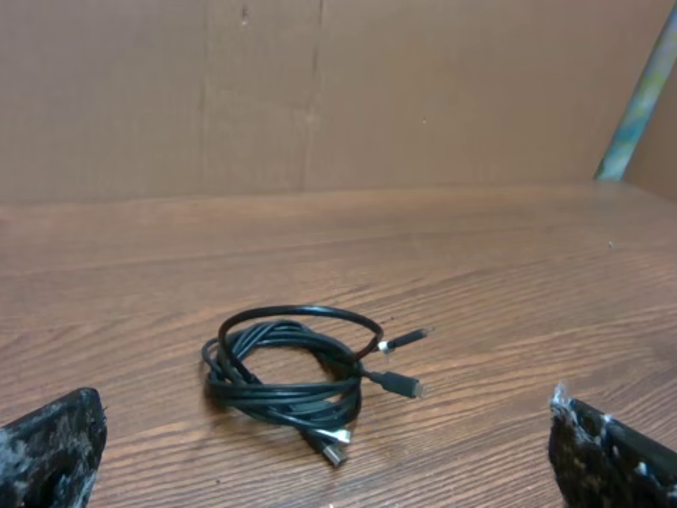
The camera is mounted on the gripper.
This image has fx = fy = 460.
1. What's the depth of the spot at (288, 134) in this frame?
around 63.1 cm
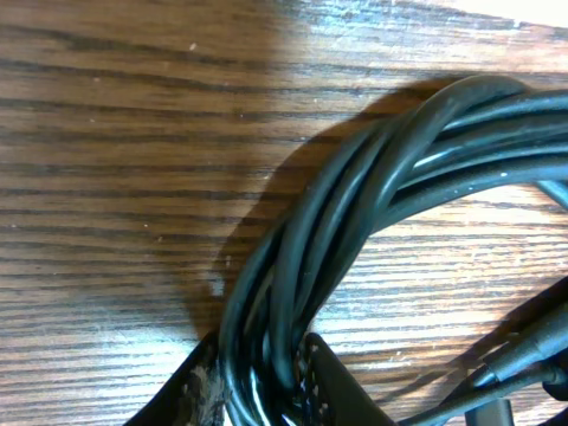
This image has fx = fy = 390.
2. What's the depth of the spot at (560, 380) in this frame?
around 11.1 cm
